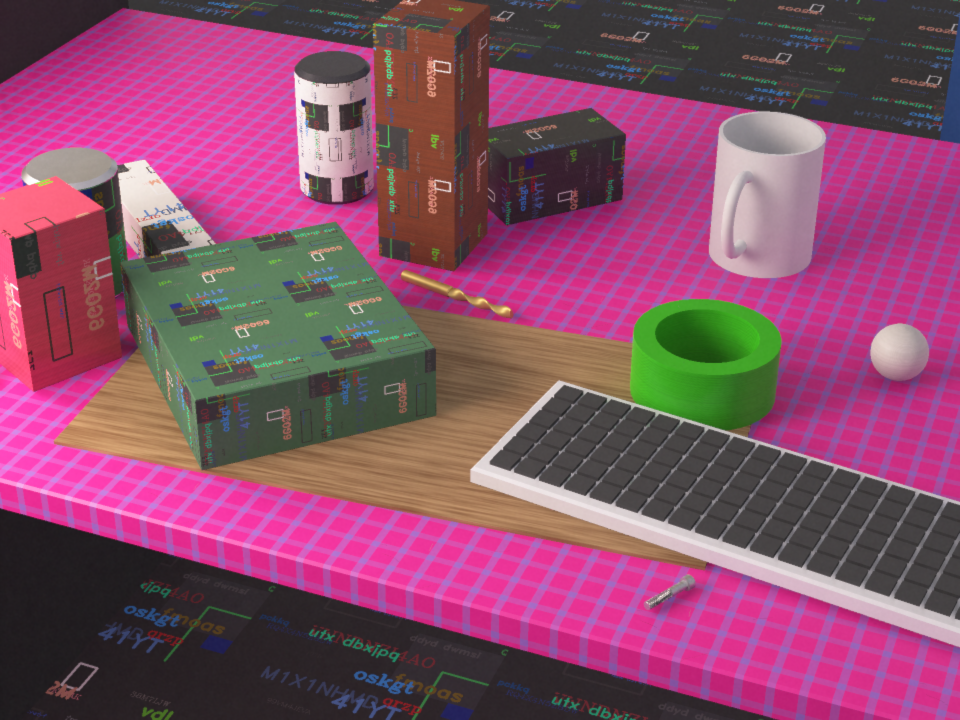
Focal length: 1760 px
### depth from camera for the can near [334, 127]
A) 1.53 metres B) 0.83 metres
A) 1.53 metres

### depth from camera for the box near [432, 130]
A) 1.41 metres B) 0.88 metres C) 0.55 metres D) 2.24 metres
A) 1.41 metres

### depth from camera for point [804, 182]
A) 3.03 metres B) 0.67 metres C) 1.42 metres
C) 1.42 metres

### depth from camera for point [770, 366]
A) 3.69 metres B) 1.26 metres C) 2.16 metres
B) 1.26 metres

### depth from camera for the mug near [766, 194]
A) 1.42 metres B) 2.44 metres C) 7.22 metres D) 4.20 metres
A) 1.42 metres

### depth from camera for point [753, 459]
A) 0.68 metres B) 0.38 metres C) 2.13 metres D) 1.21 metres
D) 1.21 metres

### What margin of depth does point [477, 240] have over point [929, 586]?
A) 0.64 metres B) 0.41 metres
B) 0.41 metres

